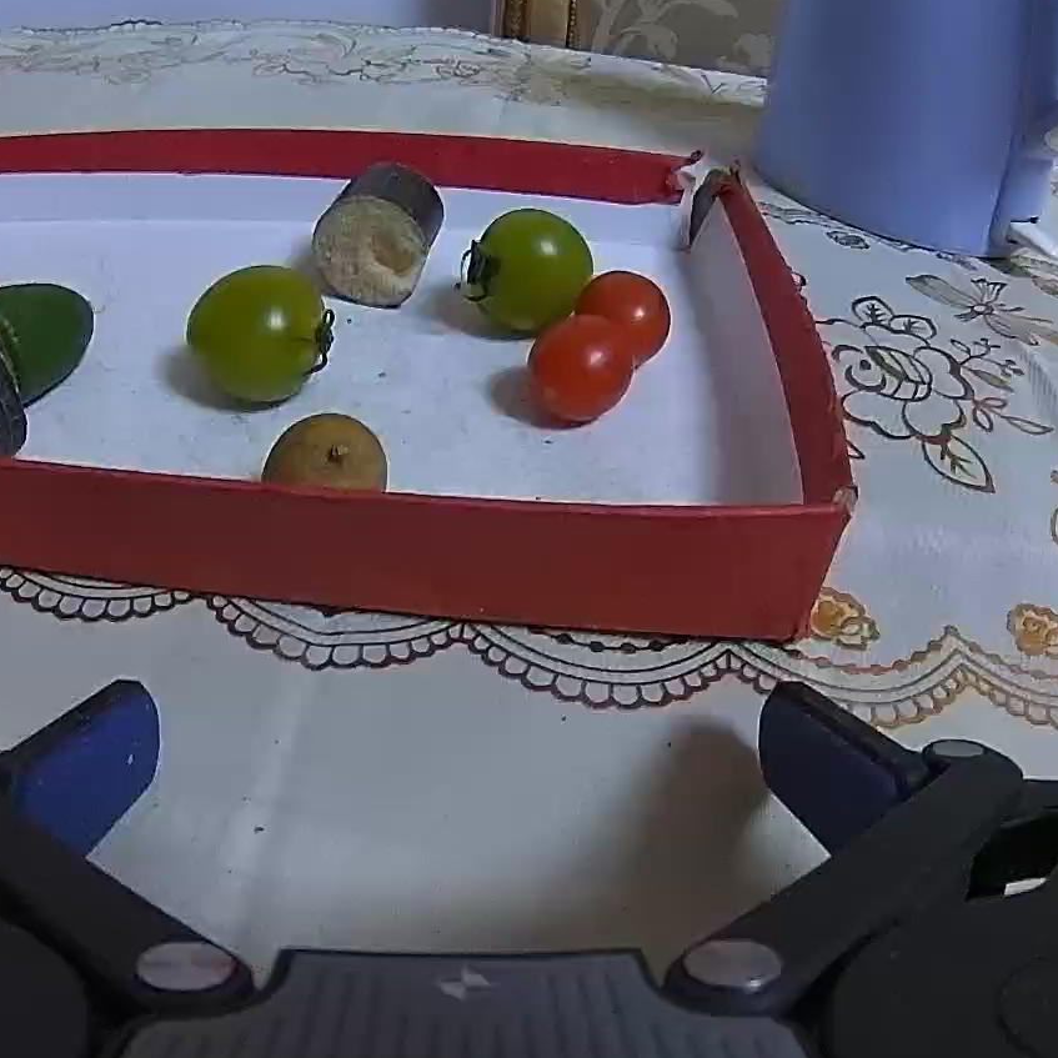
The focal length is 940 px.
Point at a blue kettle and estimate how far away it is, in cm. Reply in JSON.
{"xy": [924, 94], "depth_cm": 33.8}
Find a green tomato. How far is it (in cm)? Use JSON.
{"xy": [259, 331], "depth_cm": 22.2}
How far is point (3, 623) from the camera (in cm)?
17.3
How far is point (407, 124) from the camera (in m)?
0.443
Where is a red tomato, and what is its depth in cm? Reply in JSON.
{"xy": [578, 365], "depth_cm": 22.7}
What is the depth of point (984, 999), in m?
0.047
